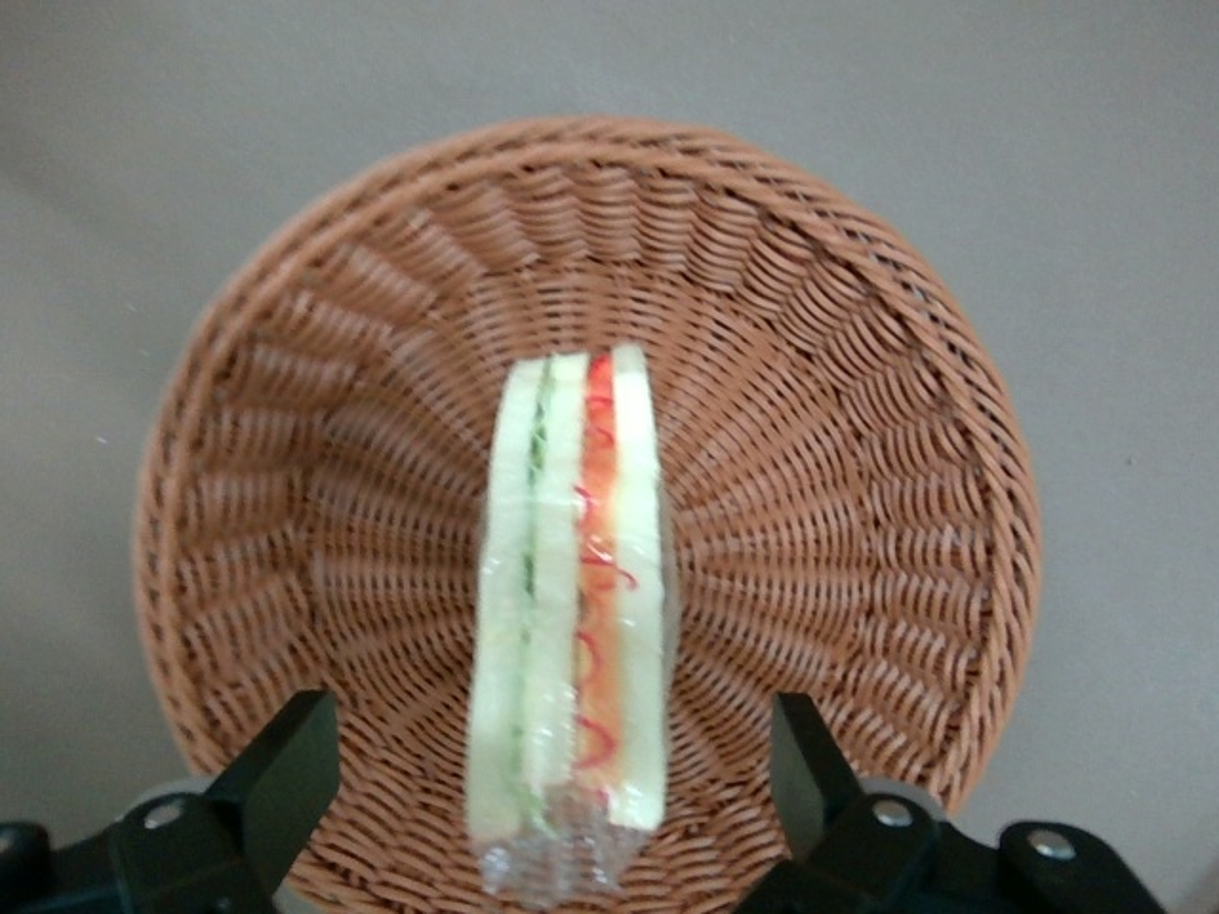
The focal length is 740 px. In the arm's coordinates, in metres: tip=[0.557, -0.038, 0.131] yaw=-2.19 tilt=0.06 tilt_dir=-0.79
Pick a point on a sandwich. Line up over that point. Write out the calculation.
Sandwich: at (568, 629)
Spot straight below the gripper: (562, 681)
Offset right in the picture ≈ 0.001 m
Offset up in the picture ≈ 0.011 m
Picture right, in the arm's axes = (cos(yaw), sin(yaw)) = (cos(-2.19), sin(-2.19)) = (-0.580, -0.814)
Picture up, in the arm's axes = (-sin(yaw), cos(yaw)) = (0.814, -0.580)
Move = offset right · picture right + offset up · picture up = 0.001 · (-0.580, -0.814) + 0.011 · (0.814, -0.580) = (0.008, -0.007) m
Target = tip + move = (0.557, -0.038) + (0.008, -0.007) = (0.565, -0.045) m
Length of the move = √(0.008² + (-0.007)²) = 0.011 m
Already lined up (within 0.02 m)? 0.011 < 0.02, so yes
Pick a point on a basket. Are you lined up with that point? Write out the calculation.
Basket: at (839, 457)
Spot straight below the gripper: (562, 681)
Offset right in the picture ≈ 0.098 m
Offset up in the picture ≈ 0.043 m
Picture right, in the arm's axes = (cos(yaw), sin(yaw)) = (cos(-2.19), sin(-2.19)) = (-0.580, -0.814)
Picture up, in the arm's axes = (-sin(yaw), cos(yaw)) = (0.814, -0.580)
Move = offset right · picture right + offset up · picture up = 0.098 · (-0.580, -0.814) + 0.043 · (0.814, -0.580) = (-0.022, -0.105) m
Target = tip + move = (0.557, -0.038) + (-0.022, -0.105) = (0.535, -0.143) m
Length of the move = √((-0.022)² + (-0.105)²) = 0.107 m
Lined up (within 0.02 m)? 0.107 ≥ 0.02, so no
